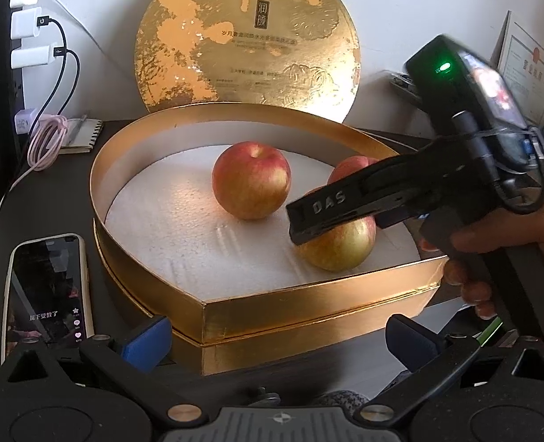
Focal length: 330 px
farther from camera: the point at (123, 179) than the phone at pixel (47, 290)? Yes
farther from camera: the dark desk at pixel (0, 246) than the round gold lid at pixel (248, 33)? No
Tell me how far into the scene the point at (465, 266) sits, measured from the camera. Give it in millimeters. 184
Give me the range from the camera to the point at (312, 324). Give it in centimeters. 22.1
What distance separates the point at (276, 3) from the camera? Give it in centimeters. 43.6
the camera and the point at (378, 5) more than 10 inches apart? Yes
